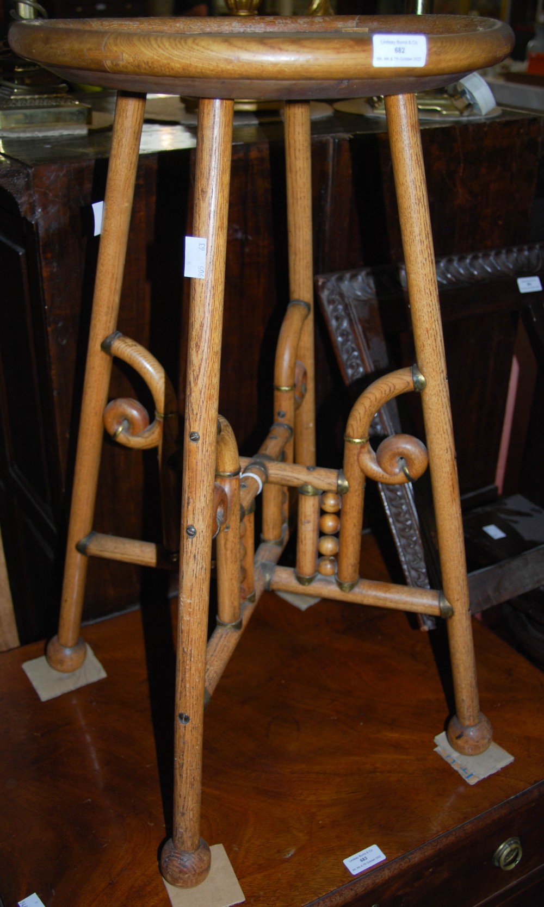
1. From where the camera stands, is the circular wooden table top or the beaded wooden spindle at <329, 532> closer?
circular wooden table top
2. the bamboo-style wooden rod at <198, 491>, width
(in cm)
2.5
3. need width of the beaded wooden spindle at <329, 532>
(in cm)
1.8
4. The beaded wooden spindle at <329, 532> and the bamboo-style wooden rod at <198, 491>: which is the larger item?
bamboo-style wooden rod
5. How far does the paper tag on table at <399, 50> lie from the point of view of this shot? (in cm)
98.5
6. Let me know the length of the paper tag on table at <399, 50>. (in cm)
4.3
